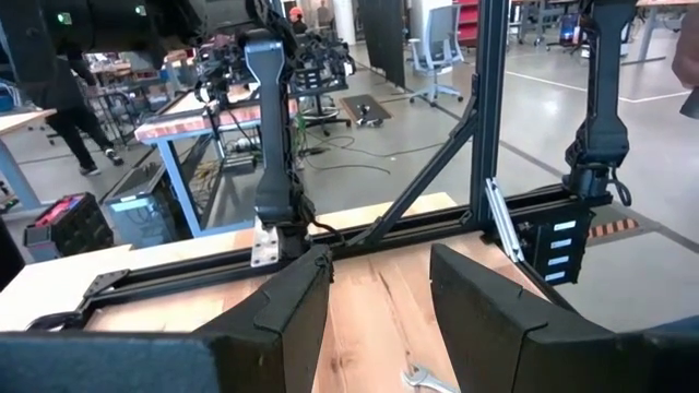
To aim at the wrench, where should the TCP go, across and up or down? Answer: 7.6 centimeters right and 29.5 centimeters down.
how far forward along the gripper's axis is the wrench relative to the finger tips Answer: Approx. 23.5 centimeters.
